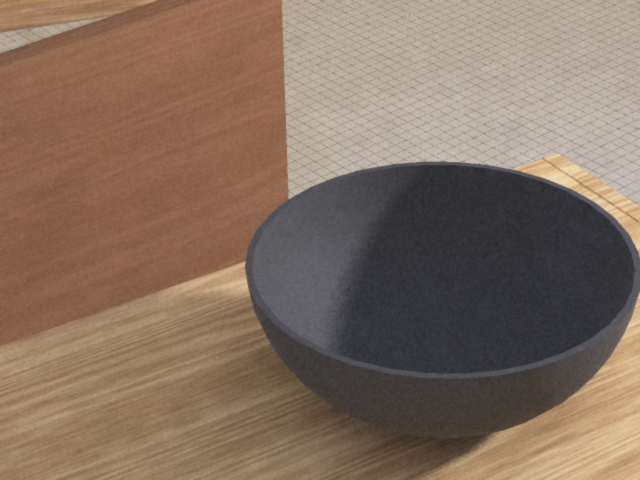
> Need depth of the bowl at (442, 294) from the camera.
about 0.752m
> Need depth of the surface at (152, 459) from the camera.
about 0.675m
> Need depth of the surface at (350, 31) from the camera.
about 2.919m
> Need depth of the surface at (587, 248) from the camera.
about 0.721m
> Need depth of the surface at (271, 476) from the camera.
about 0.665m
